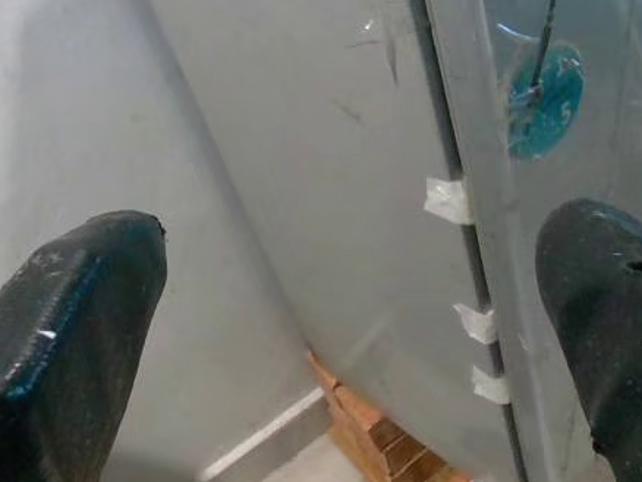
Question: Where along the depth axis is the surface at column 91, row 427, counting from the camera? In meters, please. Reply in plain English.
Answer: The surface at column 91, row 427 is at a depth of 0.072 meters.

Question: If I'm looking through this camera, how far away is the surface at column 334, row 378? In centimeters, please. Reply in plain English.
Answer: In camera coordinates, the surface at column 334, row 378 has a depth of 90.4 centimeters.

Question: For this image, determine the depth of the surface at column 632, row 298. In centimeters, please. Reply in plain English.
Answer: The camera is separated from the surface at column 632, row 298 by 7.6 centimeters.

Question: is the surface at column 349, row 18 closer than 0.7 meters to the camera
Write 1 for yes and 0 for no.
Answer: 1

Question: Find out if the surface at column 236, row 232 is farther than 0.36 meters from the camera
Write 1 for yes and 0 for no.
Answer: 1

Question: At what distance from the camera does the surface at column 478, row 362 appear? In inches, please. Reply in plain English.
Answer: Seen from the camera, the surface at column 478, row 362 lies at a depth of 19.7 inches.

